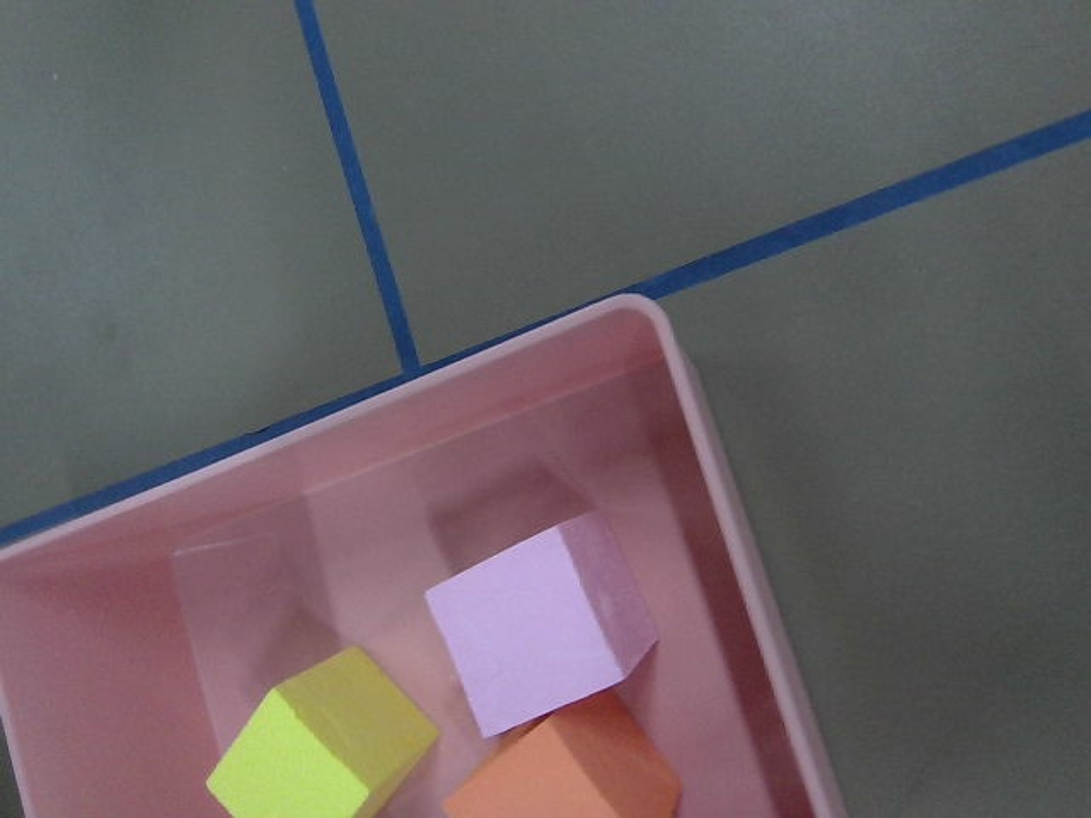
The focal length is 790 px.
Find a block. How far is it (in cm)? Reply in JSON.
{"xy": [548, 622], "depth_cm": 29.5}
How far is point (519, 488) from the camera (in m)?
0.365
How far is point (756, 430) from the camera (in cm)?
33.4
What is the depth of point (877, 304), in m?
0.319
